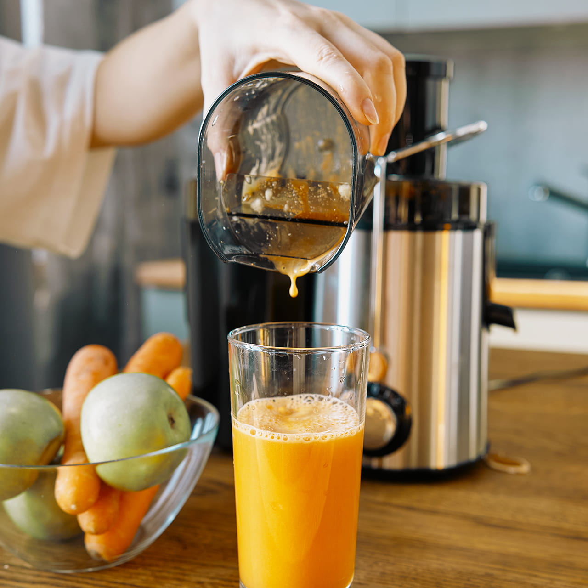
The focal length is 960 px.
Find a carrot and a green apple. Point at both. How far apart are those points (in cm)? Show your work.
Carrot: at (73, 399), depth ≈ 64.4 cm
Green apple: at (133, 428), depth ≈ 58.9 cm
Difference in the image plane ≈ 5.1 cm
Depth difference = 64.4 − 58.9 = 5.5 cm
Straight-line distance = √(difference in the image plane² + depth difference²) = √(5.1² + 5.5²) = 7.5 cm
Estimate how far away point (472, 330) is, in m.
0.74
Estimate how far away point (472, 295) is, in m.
0.74
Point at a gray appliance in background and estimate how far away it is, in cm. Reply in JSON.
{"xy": [404, 302], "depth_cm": 72.3}
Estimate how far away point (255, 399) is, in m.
0.58
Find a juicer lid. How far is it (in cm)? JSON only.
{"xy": [430, 205], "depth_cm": 71.9}
